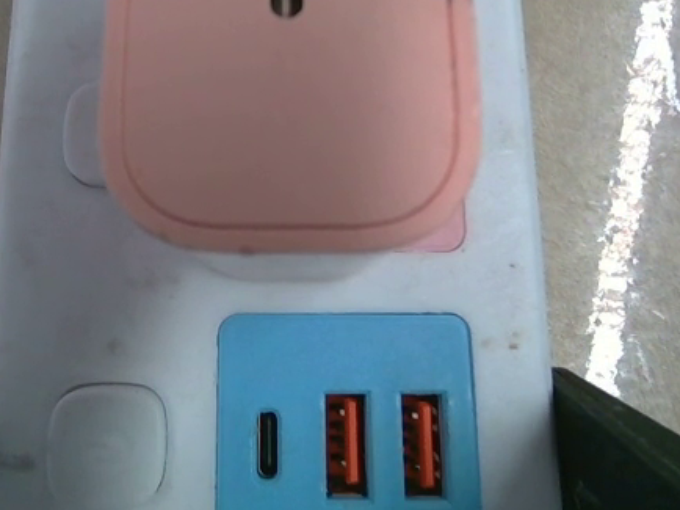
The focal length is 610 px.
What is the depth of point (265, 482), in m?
0.08
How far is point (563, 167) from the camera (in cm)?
12.9
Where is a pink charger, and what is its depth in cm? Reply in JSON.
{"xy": [290, 91], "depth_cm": 4.8}
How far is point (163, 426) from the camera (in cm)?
7.7
